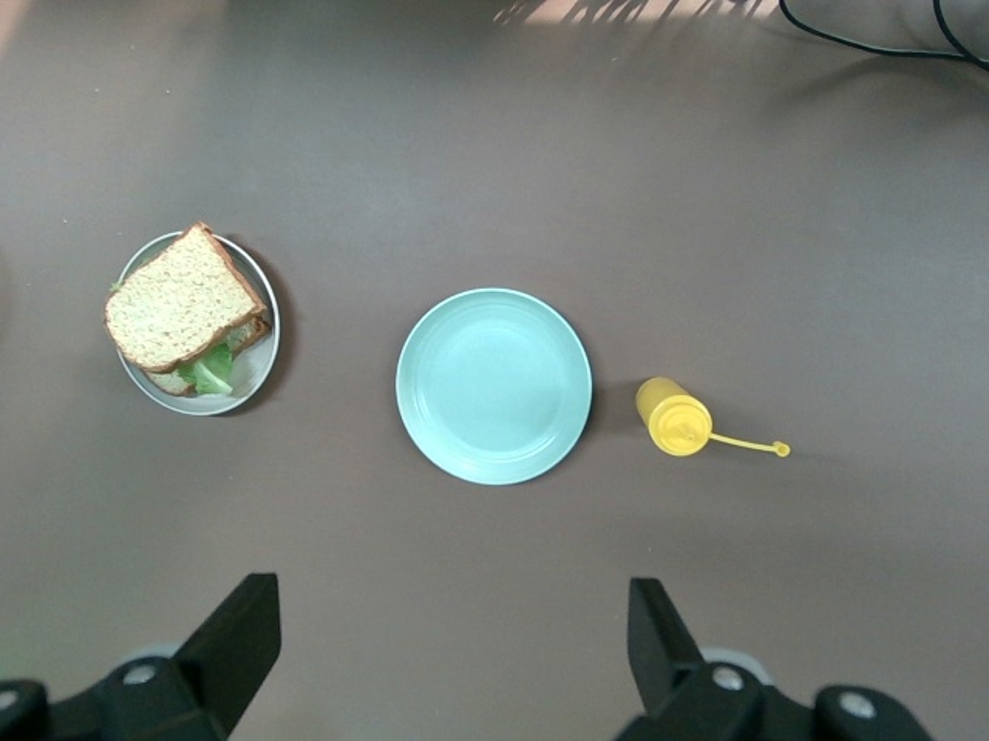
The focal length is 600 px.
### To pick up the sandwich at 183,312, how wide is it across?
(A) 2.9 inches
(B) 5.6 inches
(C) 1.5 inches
B

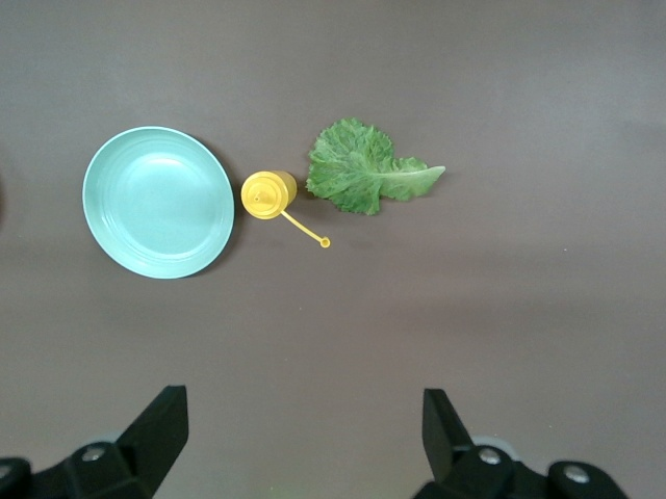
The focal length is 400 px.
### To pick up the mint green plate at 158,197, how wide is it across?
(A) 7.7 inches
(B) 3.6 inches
A

